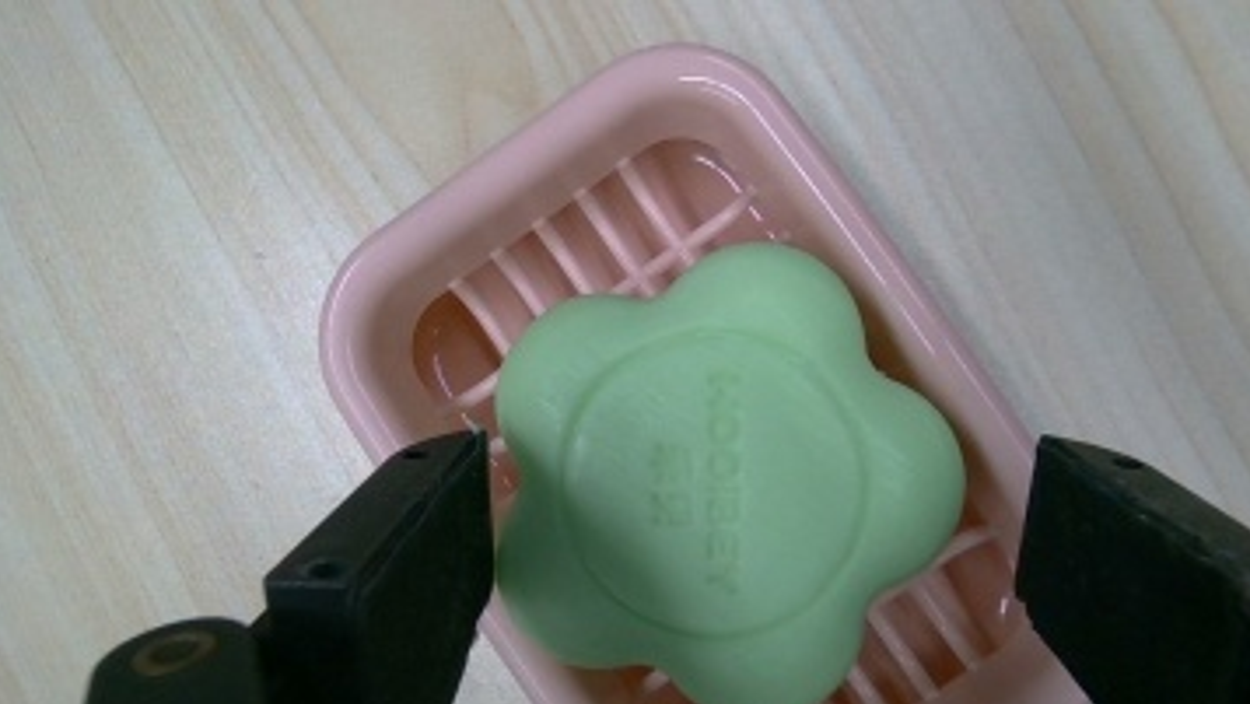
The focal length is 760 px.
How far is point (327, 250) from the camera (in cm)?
15.3
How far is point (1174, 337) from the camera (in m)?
0.140
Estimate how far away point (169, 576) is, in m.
0.155
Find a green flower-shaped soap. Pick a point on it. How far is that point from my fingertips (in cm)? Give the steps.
Where the fingertips would meet: at (741, 464), depth ≈ 11.2 cm
Green flower-shaped soap: at (740, 471), depth ≈ 9.4 cm
Ahead = object depth - fingertip depth = 9.4 - 11.2 = -1.8 cm
Right of the fingertips ≈ -0.2 cm
Down from the fingertips ≈ 0.0 cm
Total distance = √(ahead² + right² + down²) = √((-1.8)² + (-0.2)² + 0.0²) = 1.8 cm
